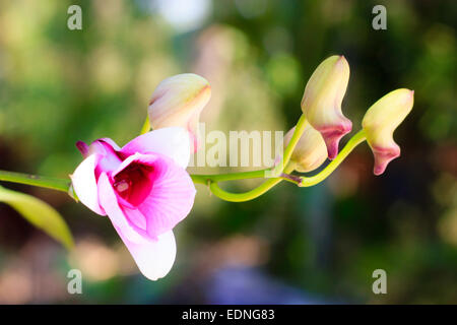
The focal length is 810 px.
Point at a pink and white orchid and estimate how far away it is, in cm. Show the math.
Position in the image: (140, 192)
Opposite edges: (126, 145), (162, 275)
Apparent span = √((162 - 126)² + (275 - 145)²) = 135 px
Physical span ≈ 4.3 cm
Depth = focal length × physical span / apparent span = 810 × 4.3 / 135 = 25.8 cm
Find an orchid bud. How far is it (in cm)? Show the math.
Position in the image: (328, 102)
Opposite edges: (328, 58), (328, 156)
Apparent span = 156 - 58 = 98 px
Physical span ≈ 3.3 cm
Depth = focal length × physical span / apparent span = 810 × 3.3 / 98 = 27.3 cm
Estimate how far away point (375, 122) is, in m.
0.281
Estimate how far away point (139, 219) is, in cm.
25.8
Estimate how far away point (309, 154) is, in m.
0.289
